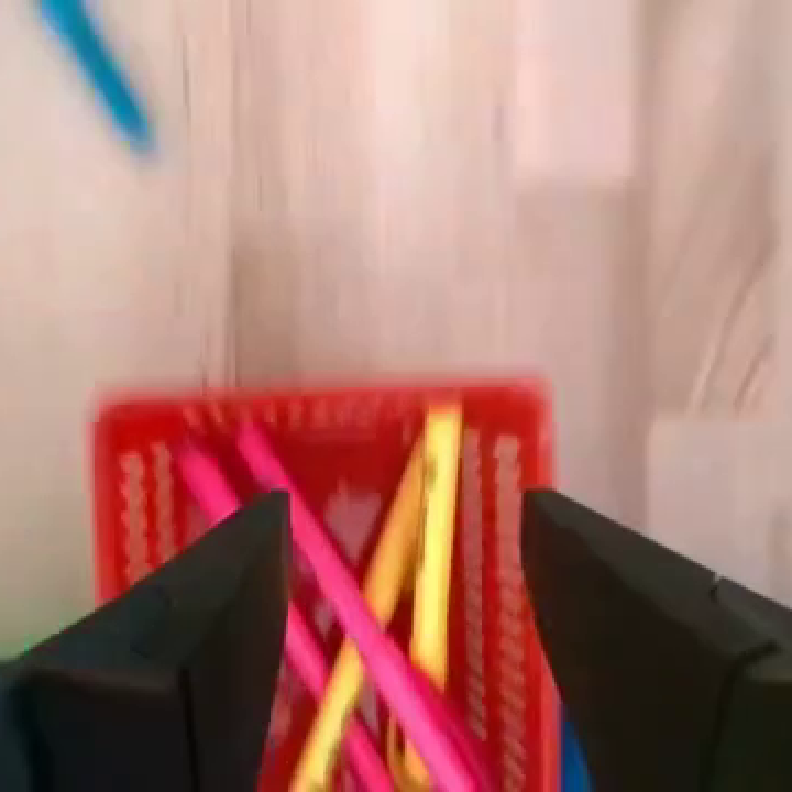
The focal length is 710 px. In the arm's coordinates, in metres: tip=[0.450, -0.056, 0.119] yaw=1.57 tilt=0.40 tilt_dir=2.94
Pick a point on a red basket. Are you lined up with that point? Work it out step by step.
Red basket: pixel (133, 476)
Spot straight below the gripper: (349, 477)
Gap right in the picture ≈ -0.059 m
Gap up in the picture ≈ 0.003 m
Picture right, in the arm's axes = (cos(yaw), sin(yaw)) = (cos(1.57), sin(1.57)) = (0.001, 1.000)
Picture up, in the arm's axes = (-sin(yaw), cos(yaw)) = (-1.000, 0.001)
Move = gap right × picture right + gap up × picture up = -0.059 × (0.001, 1.000) + 0.003 × (-1.000, 0.001) = (-0.003, -0.059) m
Goal = tip + move = (0.450, -0.056) + (-0.003, -0.059) = (0.447, -0.115) m
Distance to move = √((-0.003)² + (-0.059)²) = 0.059 m
Lined up (within 0.02 m)? 0.059 ≥ 0.02, so no
